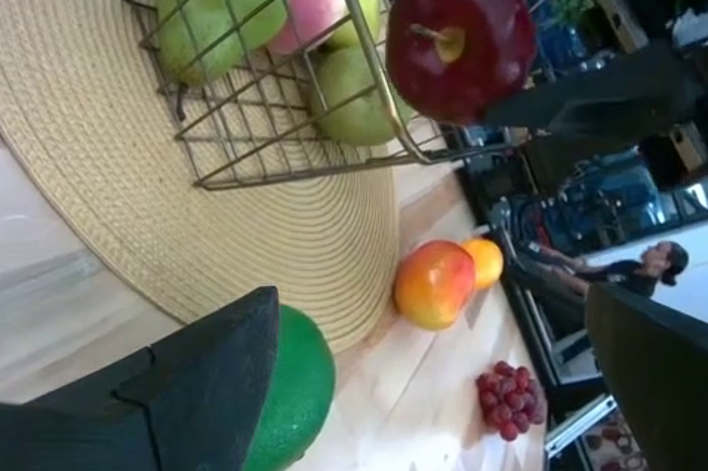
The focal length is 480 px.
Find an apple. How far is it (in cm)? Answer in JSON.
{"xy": [433, 292], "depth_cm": 38.9}
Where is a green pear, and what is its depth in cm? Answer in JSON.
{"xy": [202, 19], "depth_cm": 22.9}
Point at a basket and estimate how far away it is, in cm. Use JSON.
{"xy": [228, 132], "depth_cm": 28.2}
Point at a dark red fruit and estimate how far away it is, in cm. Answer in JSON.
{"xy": [508, 428], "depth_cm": 51.4}
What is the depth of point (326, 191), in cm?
36.3
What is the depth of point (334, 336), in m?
0.317
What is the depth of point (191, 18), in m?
0.229
